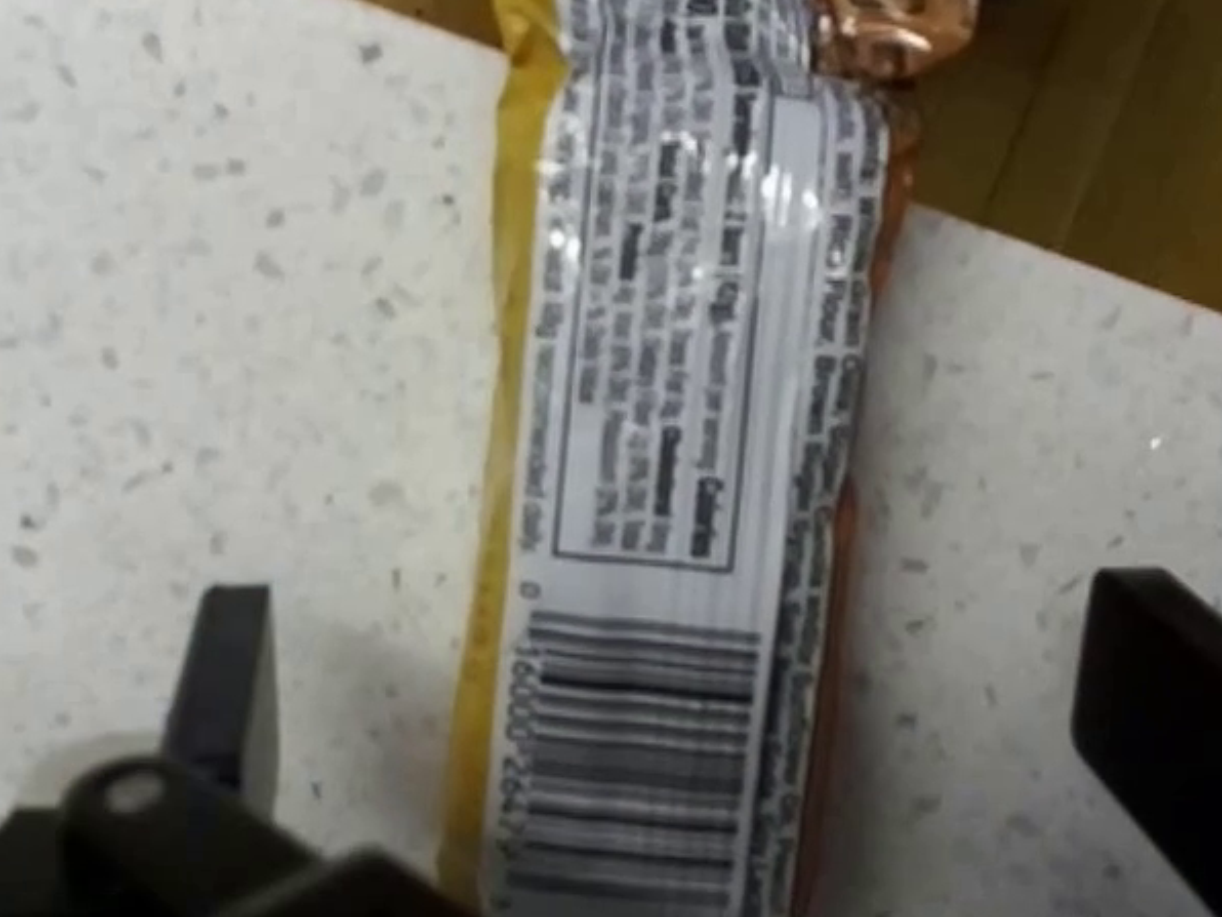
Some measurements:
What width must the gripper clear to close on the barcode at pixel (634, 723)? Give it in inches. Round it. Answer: about 1 inch
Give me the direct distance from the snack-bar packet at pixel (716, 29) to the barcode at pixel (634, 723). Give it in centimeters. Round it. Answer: about 8 centimeters
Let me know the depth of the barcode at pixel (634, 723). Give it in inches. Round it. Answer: about 6 inches
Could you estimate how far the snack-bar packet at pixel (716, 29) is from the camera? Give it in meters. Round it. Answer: about 0.17 meters
